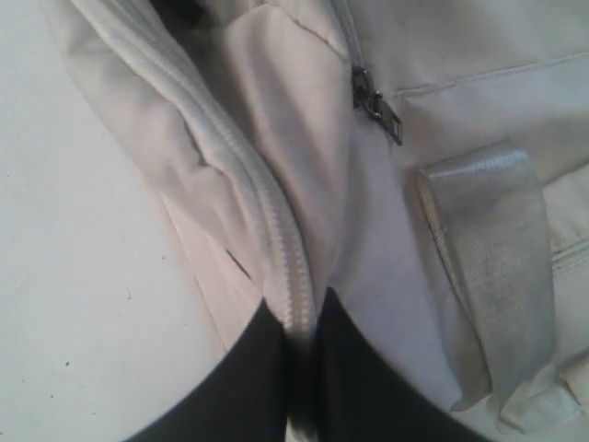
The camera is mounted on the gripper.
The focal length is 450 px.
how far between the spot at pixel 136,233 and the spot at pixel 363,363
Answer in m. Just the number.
0.217
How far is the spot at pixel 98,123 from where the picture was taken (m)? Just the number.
0.283
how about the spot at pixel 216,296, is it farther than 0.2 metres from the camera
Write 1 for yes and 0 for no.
1
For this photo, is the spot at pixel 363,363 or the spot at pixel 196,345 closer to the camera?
spot at pixel 363,363
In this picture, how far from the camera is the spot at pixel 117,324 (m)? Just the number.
0.259
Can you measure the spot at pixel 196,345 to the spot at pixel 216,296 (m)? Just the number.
0.031
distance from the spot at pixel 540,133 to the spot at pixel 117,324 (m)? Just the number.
0.259
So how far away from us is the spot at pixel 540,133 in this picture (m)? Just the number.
0.251
